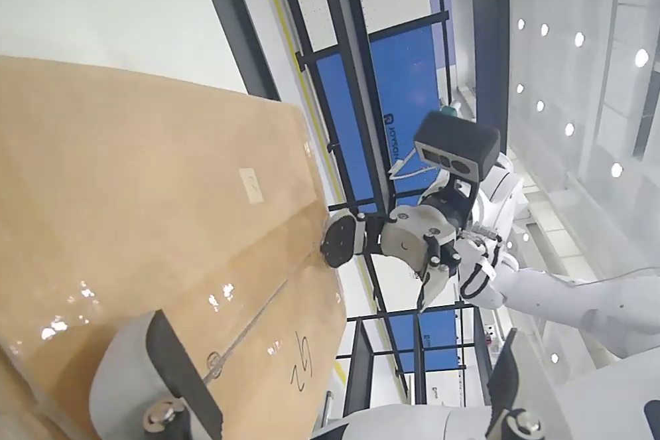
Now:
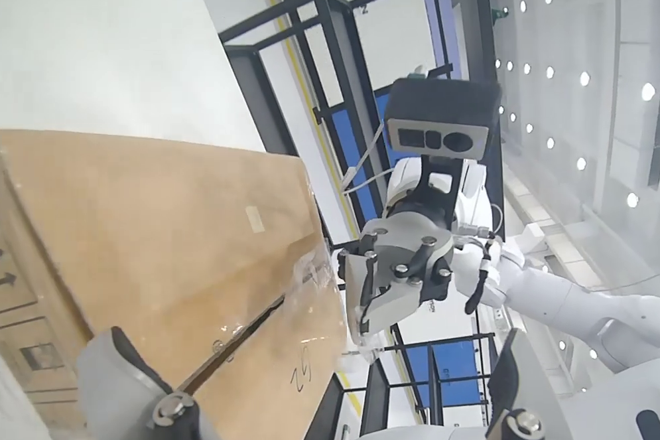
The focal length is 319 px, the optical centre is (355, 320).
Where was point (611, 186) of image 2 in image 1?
[596, 155]
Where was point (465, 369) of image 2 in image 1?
[446, 335]
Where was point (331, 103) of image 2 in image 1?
[316, 47]
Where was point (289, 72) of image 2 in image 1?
[269, 9]
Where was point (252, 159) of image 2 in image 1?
[242, 106]
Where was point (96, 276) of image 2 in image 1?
[26, 285]
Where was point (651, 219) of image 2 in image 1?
[633, 190]
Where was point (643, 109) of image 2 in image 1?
[634, 75]
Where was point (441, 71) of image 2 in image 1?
[436, 19]
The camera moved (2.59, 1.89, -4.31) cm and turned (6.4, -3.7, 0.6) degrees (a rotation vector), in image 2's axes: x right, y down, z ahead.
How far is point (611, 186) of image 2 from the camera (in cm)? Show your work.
In image 1: (596, 155)
Lens distortion: too large to triangulate
Depth by eye ≈ 424.8 cm
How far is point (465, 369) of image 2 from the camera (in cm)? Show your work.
In image 1: (446, 335)
Lens distortion: small
Corrected for the turn = (446, 335) rotated by (-6.4, 3.7, -0.6) degrees = (470, 371)
Disparity in x = 470 − 465 = 5 px, too small to triangulate
Depth by eye ≈ 336.8 cm
